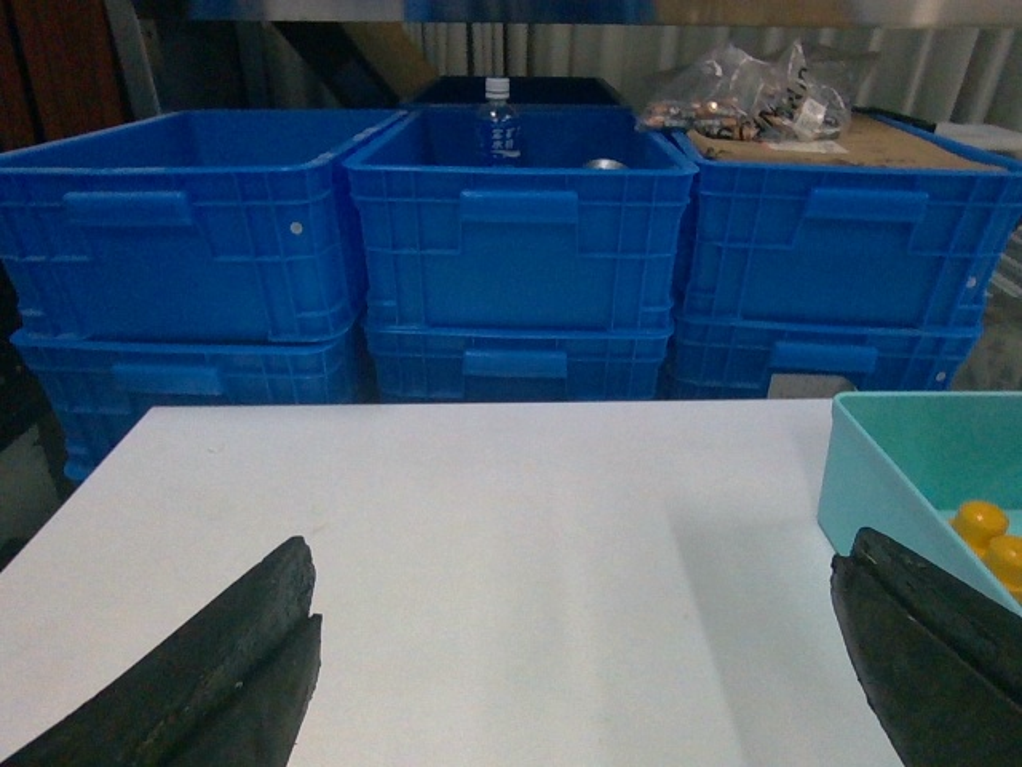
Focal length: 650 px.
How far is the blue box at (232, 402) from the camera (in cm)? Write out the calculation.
Real span ≈ 29.7 cm
Opposite edges: (51, 405), (353, 401)
Span in the image = √((353 − 51)² + (405 − 401)²) = 302 px
Depth = focal length × real span ÷ span in the image = 650 × 29.7 ÷ 302 = 63.9 cm
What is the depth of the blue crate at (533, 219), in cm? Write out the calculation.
Real span ≈ 28.3 cm
Opposite edges: (363, 219), (679, 219)
Span in the image = 679 − 363 = 316 px
Depth = focal length × real span ÷ span in the image = 650 × 28.3 ÷ 316 = 58.2 cm
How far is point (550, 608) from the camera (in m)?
0.400
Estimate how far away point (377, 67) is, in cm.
128.9
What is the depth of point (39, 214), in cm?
53.8
